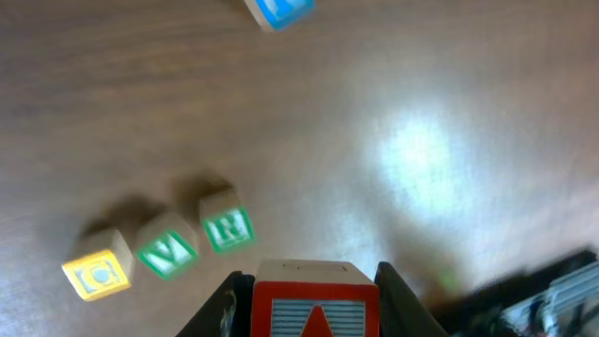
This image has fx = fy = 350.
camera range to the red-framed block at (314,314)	2.9in
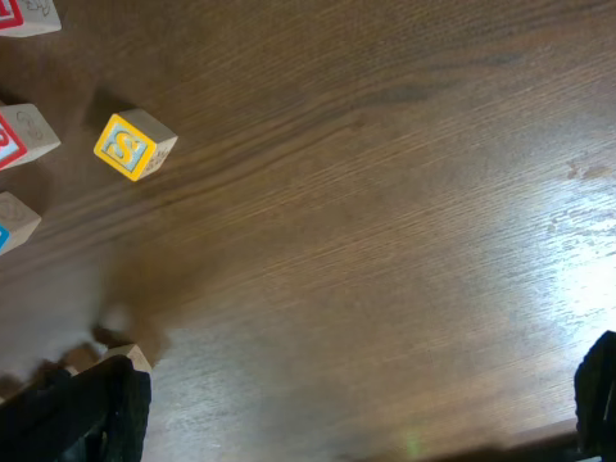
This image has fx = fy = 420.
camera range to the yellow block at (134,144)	10.2in
